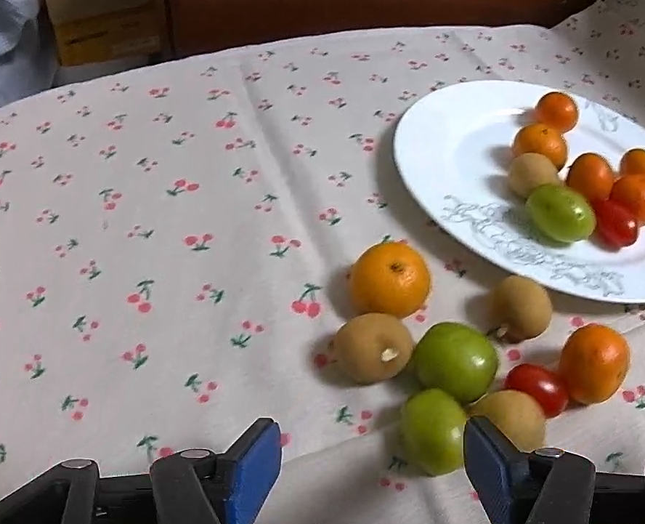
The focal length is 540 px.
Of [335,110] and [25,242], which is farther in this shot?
[335,110]

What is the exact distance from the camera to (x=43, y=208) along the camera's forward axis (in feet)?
0.922

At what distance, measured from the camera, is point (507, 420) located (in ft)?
0.575

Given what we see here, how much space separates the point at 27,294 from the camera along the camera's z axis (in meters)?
0.239

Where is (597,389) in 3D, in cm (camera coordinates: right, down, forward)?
(10.7, 4.9, 18.8)

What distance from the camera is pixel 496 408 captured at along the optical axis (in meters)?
0.179

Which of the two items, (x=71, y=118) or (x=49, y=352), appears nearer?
(x=49, y=352)

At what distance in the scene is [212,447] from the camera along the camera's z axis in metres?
0.192

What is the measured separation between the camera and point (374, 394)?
0.680 ft

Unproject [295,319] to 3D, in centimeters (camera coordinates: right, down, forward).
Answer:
(-1.1, 2.4, 23.1)

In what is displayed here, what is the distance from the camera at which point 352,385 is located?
21.1cm

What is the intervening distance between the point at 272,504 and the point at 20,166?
0.871 ft

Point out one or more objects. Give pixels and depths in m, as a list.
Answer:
- cherry tomato [536, 387]: 0.192 m
- white plate [446, 145]: 0.312 m

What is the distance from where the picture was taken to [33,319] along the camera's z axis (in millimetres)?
229

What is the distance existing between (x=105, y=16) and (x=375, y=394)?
53.0 centimetres

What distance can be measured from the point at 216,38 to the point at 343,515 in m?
0.416

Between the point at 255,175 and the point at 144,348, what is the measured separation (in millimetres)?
122

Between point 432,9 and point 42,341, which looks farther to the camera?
point 432,9
